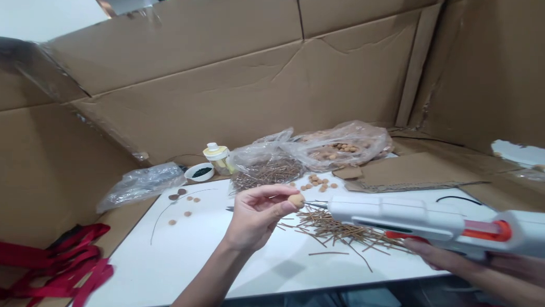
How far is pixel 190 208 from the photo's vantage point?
1.677 ft

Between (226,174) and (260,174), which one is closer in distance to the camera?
(260,174)

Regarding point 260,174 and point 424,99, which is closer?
point 260,174

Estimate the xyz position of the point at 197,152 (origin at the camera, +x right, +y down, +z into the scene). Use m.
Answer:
(-0.335, -0.005, 0.743)

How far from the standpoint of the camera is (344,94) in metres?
0.635

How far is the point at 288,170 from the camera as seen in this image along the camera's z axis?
0.522 m

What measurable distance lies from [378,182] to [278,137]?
36.1cm

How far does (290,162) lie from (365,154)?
0.728 feet

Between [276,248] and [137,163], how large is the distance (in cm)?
78.7

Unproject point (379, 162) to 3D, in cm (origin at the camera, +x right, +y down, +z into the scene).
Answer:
(33.1, 4.0, 52.4)

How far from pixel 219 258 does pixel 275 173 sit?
13.99 inches

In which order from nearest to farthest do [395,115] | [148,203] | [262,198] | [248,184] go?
[262,198], [248,184], [148,203], [395,115]

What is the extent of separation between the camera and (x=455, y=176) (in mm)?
410

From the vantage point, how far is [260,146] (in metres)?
0.519

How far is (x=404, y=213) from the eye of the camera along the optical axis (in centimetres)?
10.5

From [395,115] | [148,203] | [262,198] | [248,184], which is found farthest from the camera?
[395,115]

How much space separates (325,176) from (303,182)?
0.072 metres

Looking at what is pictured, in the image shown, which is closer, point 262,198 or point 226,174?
point 262,198

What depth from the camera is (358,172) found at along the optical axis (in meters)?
0.478

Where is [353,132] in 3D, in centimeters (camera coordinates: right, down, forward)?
(22.9, -7.9, 48.7)

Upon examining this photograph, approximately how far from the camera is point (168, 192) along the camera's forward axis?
24.43 inches

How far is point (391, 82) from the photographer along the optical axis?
0.612 m

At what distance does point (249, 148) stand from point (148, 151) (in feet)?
1.719
